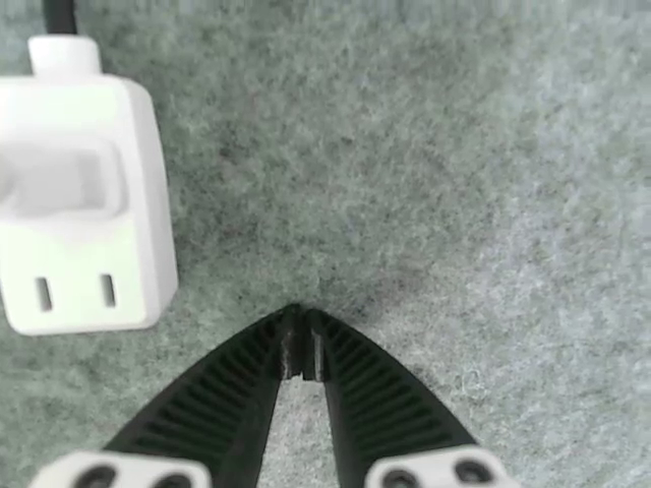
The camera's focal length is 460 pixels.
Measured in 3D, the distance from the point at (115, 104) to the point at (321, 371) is 7.7 cm.
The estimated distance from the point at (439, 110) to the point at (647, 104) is 6.1 cm.
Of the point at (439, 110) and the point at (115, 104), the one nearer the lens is the point at (115, 104).
